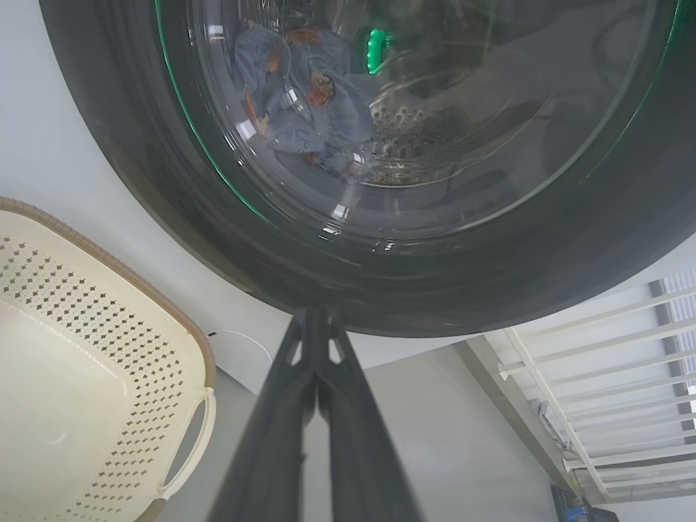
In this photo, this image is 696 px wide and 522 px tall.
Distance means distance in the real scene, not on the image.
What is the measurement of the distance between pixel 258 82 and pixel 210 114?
0.200 feet

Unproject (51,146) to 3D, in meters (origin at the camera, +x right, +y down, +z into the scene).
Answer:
(-0.262, -0.102, 0.290)

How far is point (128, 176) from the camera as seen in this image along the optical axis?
0.27m

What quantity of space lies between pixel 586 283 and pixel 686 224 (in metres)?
0.07

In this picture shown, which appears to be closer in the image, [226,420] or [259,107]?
[259,107]

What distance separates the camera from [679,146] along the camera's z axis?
0.23m

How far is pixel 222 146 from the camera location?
0.28m

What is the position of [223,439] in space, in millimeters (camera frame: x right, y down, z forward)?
(-167, 243, 475)

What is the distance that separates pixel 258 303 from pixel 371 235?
156 mm

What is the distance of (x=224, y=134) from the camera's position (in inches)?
10.84

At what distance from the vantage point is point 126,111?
235 mm

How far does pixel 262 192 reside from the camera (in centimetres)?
29.9

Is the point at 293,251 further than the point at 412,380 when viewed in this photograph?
No

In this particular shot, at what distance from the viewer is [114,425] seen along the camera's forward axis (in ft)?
1.22

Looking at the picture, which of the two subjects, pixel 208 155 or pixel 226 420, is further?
pixel 226 420

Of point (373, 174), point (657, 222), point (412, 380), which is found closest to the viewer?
point (657, 222)

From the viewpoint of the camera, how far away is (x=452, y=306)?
31.6cm

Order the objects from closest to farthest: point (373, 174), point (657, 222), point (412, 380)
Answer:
1. point (657, 222)
2. point (373, 174)
3. point (412, 380)

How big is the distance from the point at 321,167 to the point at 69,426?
36.6cm

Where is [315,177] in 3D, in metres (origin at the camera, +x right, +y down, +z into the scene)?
(-0.030, -0.080, 0.340)

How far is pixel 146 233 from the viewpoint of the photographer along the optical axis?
13.49 inches

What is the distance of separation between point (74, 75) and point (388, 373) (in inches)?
35.36

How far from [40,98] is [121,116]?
3.80 inches
